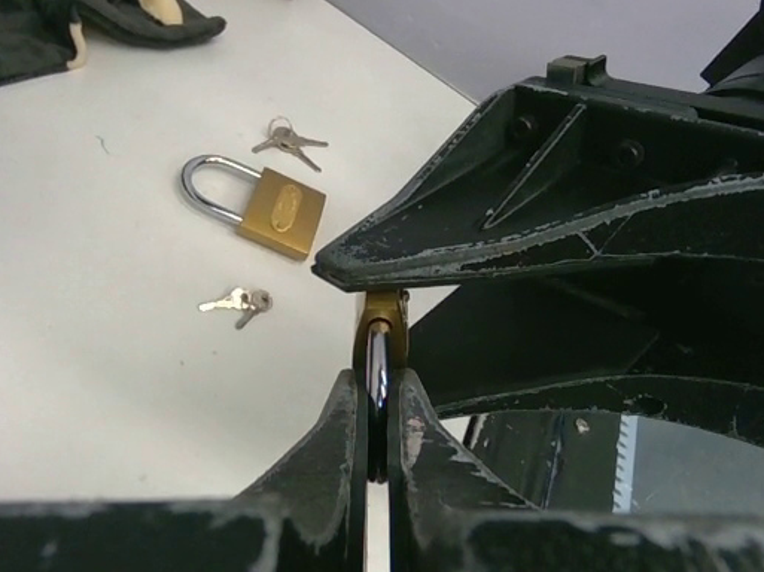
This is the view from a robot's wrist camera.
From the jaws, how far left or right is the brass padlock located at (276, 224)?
7 centimetres to the left
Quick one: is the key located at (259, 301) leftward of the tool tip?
Yes
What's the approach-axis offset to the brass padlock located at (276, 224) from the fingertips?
About 24 centimetres
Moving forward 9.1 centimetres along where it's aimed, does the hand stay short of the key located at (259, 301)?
Yes
